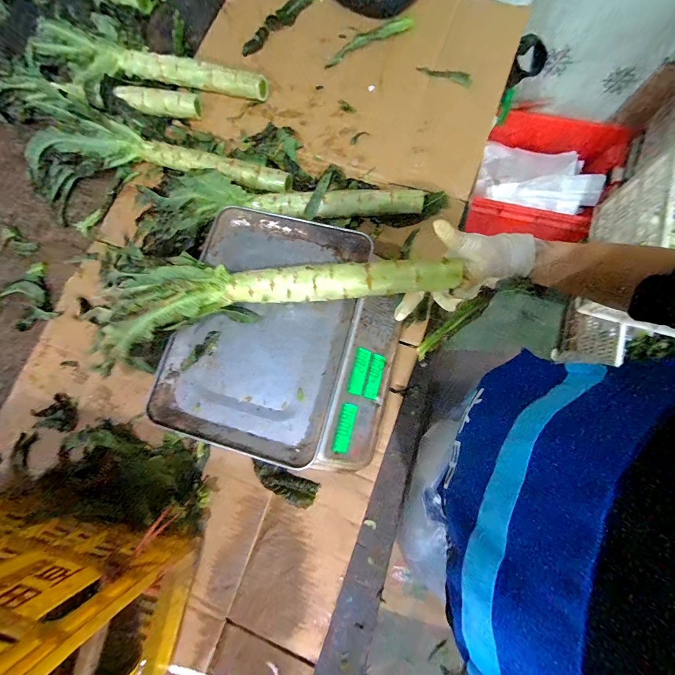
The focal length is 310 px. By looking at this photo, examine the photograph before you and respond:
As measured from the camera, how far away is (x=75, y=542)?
398 millimetres

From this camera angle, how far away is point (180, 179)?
538mm

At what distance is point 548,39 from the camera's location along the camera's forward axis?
0.90 metres

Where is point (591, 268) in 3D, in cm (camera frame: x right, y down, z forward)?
(30.7, -8.4, 37.2)

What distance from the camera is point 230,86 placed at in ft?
1.94

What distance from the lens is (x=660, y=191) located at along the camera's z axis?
0.83 metres

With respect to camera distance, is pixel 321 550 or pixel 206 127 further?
pixel 206 127

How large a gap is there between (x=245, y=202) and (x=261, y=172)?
6.8cm

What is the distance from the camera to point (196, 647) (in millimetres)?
431

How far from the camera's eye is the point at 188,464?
1.619ft

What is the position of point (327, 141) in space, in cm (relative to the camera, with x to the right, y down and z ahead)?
(-2.0, -39.2, 61.3)

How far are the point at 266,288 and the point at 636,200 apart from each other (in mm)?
1114

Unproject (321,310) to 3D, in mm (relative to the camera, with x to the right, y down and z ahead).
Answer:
(-22, -38, 430)

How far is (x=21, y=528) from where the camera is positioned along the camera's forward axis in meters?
0.39

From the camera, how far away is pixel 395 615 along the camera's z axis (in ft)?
1.46

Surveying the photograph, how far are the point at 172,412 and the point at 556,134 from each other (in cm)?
157.7

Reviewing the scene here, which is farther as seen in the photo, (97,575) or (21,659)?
(97,575)

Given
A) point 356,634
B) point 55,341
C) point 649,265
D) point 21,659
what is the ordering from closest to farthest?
point 21,659 < point 649,265 < point 356,634 < point 55,341

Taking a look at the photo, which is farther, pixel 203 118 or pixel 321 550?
pixel 203 118

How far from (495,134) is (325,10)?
94.5 centimetres

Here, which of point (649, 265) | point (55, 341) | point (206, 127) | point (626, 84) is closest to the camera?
point (649, 265)

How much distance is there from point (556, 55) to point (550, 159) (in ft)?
0.98

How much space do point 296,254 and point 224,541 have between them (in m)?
0.45
